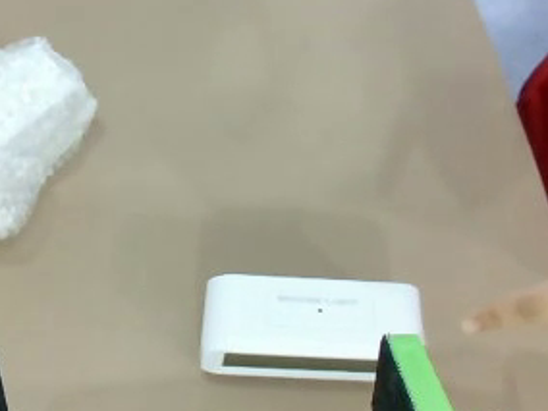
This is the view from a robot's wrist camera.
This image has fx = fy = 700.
the depth at pixel (344,315)?
About 41.7 cm.

If I'm looking through this camera, how far away is pixel (180,110)?
54.3 cm from the camera.

I'd like to know the distance between pixel (236,394) and pixel (344,315).
roughly 10.0 cm

Is the gap between the camera and pixel (236,394) smaller than 26 cm? (Y/N)
N.

Depth estimate for pixel (232,163), please.
Approximately 53.0 cm.

